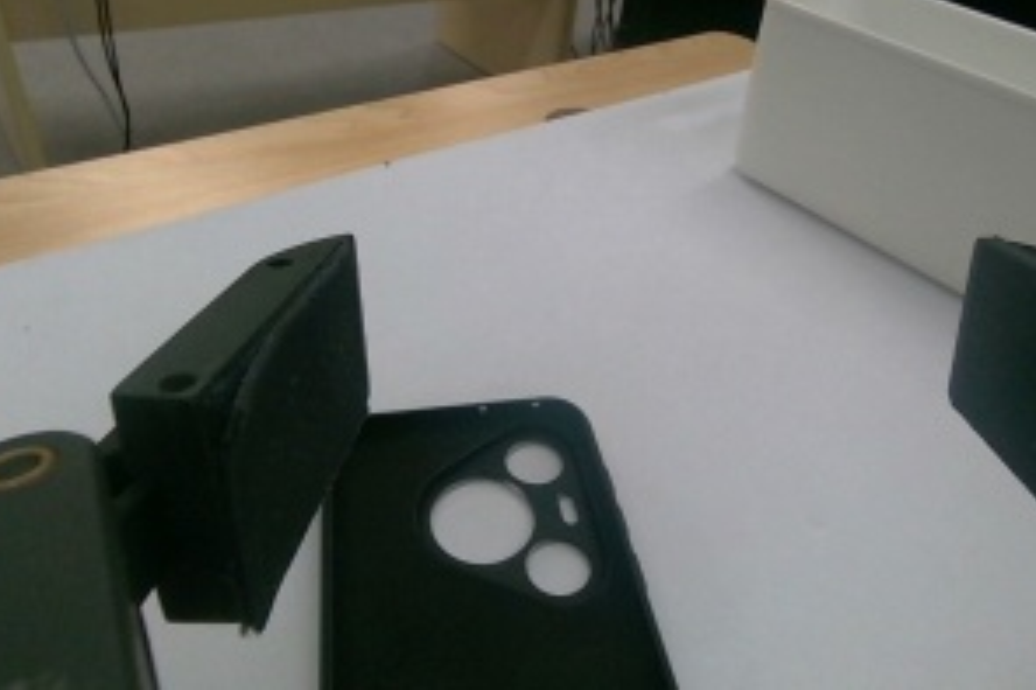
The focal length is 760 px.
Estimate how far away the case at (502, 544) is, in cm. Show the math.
True span ~ 8.0 cm
Edges: (327, 544), (628, 544)
Span in the image = 628 - 327 = 301 px
Depth = focal length * true span / span in the image = 760 * 8.0 / 301 = 20.2 cm
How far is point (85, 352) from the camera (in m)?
0.244
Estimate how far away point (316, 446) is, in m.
0.084
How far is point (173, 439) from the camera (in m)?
0.064
